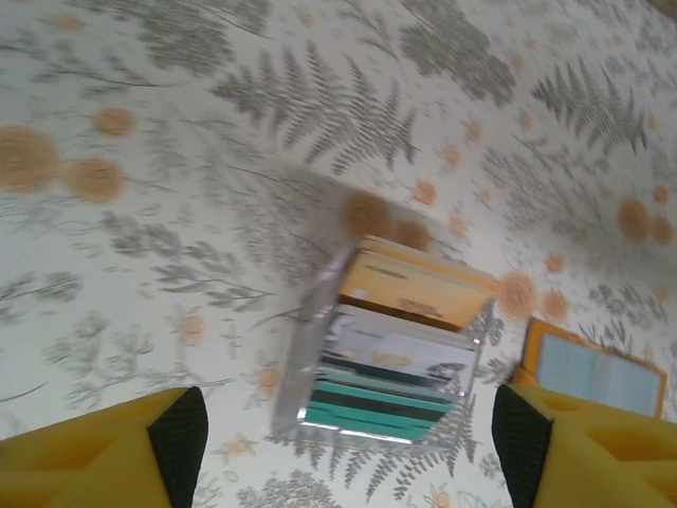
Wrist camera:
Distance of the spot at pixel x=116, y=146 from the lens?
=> Close to 9.9 inches.
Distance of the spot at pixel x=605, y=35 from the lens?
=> Close to 17.1 inches.
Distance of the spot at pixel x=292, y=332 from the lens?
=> Close to 10.7 inches.
